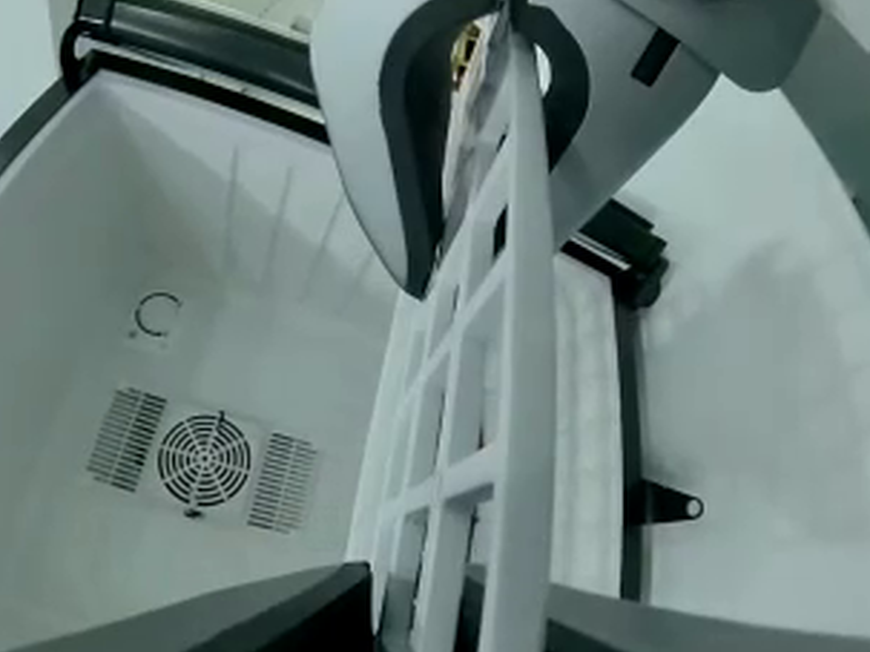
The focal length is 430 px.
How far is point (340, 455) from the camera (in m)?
0.411
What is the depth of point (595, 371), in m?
0.307
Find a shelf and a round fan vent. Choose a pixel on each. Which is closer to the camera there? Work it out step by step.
Shelf: at (483, 463), depth ≈ 7.8 cm
Round fan vent: at (199, 463), depth ≈ 35.2 cm
Depths: 7.8 < 35.2
Answer: shelf
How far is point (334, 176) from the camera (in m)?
0.288
